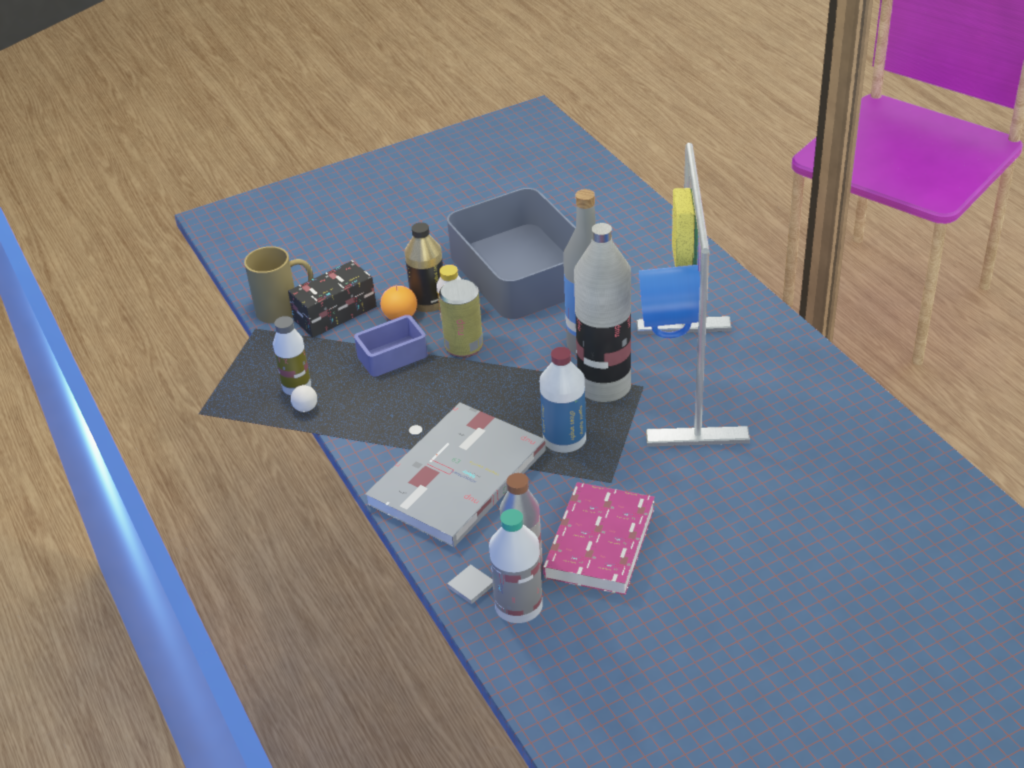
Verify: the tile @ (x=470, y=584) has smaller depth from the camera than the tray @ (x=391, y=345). Yes.
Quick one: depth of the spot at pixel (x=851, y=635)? 1.94 m.
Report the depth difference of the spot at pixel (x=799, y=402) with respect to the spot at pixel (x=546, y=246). -0.36 m.
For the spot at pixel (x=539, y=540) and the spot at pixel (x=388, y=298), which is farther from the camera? The spot at pixel (x=388, y=298).
